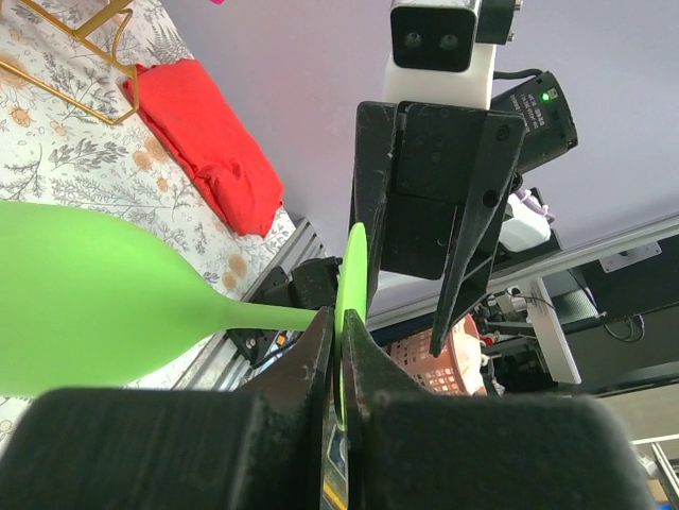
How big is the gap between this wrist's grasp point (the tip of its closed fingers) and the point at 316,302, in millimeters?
435

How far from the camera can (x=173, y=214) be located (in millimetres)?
563

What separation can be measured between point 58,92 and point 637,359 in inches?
158.47

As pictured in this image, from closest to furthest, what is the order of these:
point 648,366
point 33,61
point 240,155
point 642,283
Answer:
1. point 33,61
2. point 240,155
3. point 642,283
4. point 648,366

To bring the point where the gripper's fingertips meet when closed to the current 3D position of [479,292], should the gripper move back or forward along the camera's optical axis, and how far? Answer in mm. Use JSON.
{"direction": "forward", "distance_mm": 91}

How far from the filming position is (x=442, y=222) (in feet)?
0.78

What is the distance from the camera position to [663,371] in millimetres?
3300

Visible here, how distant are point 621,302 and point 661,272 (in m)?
0.10

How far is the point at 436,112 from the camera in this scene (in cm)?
21.6

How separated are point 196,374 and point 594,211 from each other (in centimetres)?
76.4

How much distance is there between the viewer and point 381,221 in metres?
0.22

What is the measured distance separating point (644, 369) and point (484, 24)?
406.8 centimetres

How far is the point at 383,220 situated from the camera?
22.4 cm

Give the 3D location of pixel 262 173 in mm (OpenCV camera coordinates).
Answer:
(-144, -157, 745)

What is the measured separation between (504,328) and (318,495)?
163.6cm

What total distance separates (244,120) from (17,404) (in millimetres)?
648

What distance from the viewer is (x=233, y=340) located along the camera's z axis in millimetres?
578

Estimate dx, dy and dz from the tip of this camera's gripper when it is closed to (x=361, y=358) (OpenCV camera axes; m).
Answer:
(0.008, 0.004, -0.055)

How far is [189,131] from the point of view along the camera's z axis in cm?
62.1

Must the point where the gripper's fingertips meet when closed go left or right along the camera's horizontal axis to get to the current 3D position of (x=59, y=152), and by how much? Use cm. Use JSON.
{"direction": "left", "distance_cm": 30.2}

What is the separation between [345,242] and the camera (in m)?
0.95

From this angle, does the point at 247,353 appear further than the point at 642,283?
No

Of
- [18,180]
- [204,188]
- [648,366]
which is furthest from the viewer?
[648,366]

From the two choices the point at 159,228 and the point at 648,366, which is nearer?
the point at 159,228

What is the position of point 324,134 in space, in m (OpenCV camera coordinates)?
(-0.036, -0.253, 0.827)

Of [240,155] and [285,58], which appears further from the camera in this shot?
[285,58]

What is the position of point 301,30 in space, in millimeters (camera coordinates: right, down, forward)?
(-73, -417, 741)
